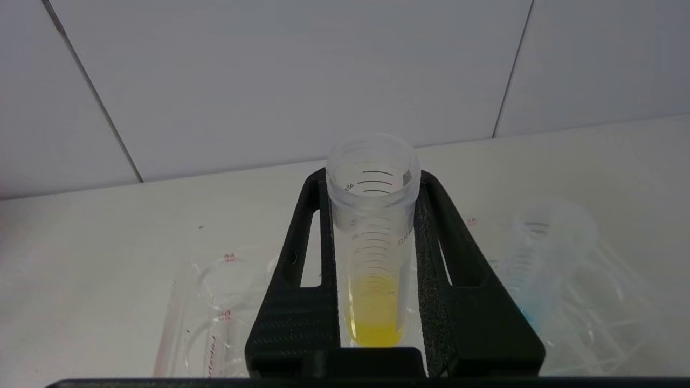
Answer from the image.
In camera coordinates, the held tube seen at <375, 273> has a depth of 0.130 m.
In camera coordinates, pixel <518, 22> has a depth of 0.330 m.
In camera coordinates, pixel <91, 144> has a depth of 0.340 m.
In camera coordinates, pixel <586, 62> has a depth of 0.371 m.
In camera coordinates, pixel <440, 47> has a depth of 0.334 m.
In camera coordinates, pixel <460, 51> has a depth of 0.340 m.
